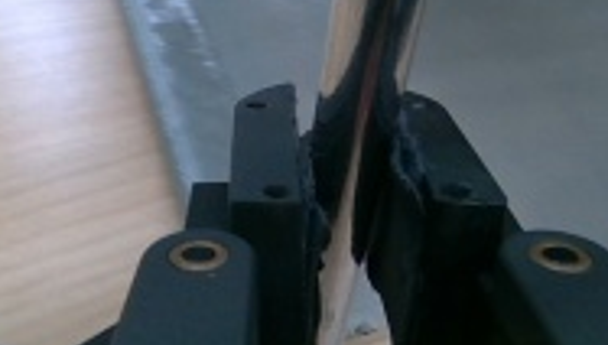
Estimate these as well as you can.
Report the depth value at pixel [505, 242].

approximately 78 millimeters

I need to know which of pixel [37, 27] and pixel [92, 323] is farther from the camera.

pixel [37, 27]

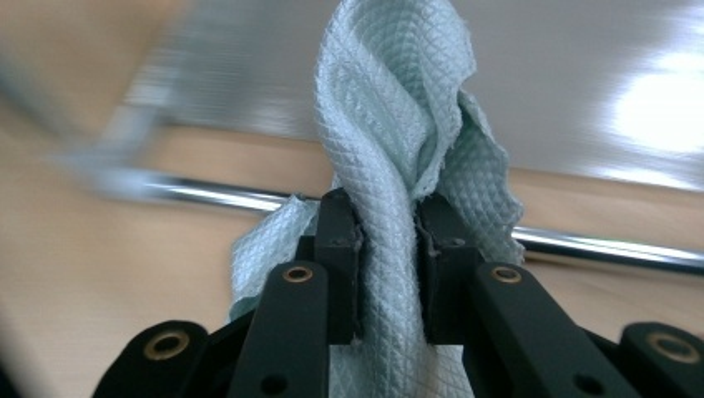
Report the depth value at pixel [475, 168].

approximately 93 millimeters

